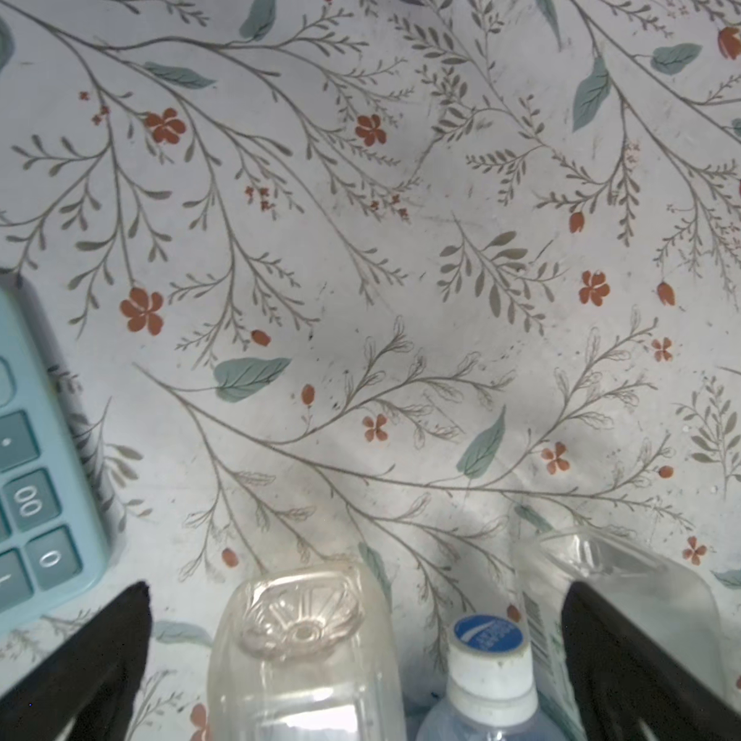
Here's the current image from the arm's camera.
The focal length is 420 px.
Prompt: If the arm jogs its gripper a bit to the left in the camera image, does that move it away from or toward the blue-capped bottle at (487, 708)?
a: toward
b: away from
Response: b

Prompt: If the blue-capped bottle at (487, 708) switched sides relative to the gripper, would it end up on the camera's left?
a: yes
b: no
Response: a

